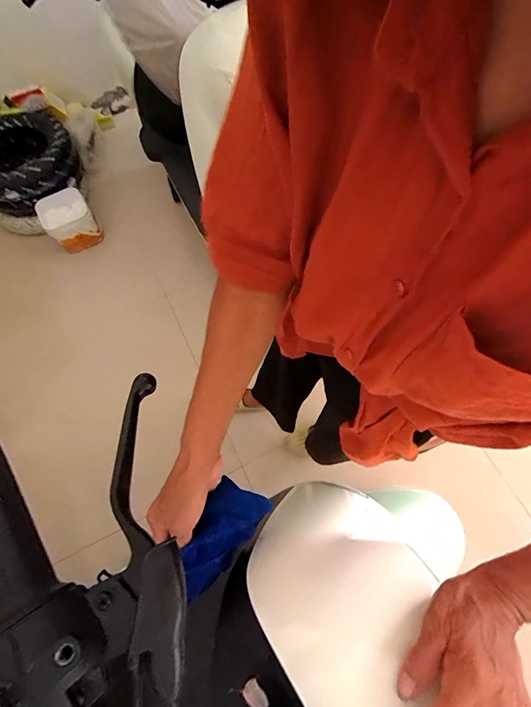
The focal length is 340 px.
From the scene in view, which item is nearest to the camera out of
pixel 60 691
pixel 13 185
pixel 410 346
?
pixel 60 691

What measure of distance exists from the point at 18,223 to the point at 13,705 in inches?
75.93

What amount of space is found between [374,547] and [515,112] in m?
0.38

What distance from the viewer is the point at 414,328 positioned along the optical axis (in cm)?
23.2

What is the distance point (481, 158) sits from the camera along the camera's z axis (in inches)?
6.10

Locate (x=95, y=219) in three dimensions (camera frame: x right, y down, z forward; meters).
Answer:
(-0.780, -0.615, 1.539)

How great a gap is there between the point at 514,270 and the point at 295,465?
3.612ft

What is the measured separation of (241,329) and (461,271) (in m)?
0.19

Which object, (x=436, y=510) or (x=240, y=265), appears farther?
(x=436, y=510)

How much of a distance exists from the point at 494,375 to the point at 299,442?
105.5 cm

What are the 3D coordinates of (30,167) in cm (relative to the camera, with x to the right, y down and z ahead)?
(-107.6, -85.3, 153.7)

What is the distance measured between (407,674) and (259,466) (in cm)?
94.4

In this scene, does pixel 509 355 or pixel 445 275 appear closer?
pixel 509 355

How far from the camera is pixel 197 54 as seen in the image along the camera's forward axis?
65.1 centimetres

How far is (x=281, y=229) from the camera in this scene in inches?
10.63

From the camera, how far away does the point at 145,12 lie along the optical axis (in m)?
1.00

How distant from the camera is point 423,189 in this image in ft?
0.59

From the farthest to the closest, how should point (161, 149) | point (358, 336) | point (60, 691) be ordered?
point (161, 149) > point (358, 336) > point (60, 691)

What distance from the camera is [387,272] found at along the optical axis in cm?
22.8

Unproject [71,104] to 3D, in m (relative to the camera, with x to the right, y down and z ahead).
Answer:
(-0.945, -1.213, 1.633)

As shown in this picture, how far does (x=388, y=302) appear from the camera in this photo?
0.24m

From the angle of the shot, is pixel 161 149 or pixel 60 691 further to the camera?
pixel 161 149

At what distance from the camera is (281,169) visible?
232mm
